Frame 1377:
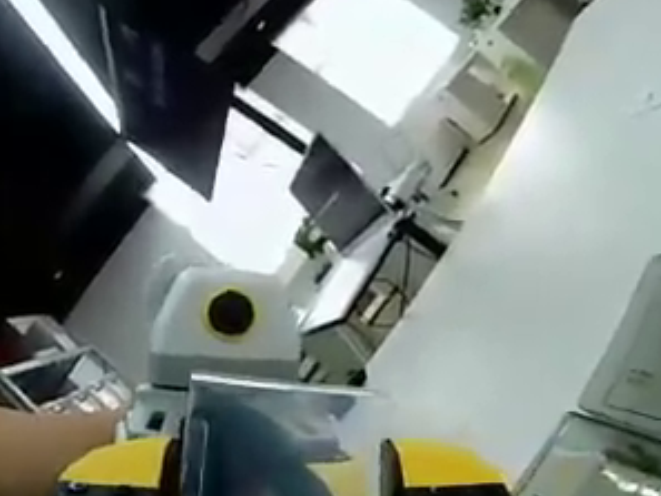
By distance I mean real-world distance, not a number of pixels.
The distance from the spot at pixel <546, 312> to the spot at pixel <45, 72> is 3.0m.
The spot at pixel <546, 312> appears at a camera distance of 0.4m.
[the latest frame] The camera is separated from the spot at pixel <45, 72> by 2.4m.
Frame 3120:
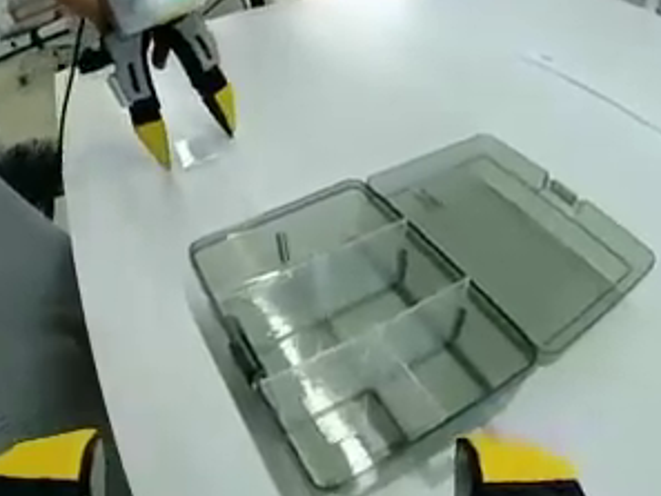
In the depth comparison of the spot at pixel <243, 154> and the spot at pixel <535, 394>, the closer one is the spot at pixel <535, 394>.
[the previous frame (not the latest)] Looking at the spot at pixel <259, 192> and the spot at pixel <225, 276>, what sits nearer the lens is the spot at pixel <225, 276>.
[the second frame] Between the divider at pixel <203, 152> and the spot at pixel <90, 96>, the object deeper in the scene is the spot at pixel <90, 96>.
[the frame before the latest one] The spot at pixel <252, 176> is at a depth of 4.4m.
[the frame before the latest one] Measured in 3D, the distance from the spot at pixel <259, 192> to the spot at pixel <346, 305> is 3.7m.
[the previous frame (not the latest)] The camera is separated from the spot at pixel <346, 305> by 0.9m.
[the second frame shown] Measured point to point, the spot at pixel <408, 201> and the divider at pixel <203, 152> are 0.2m apart.
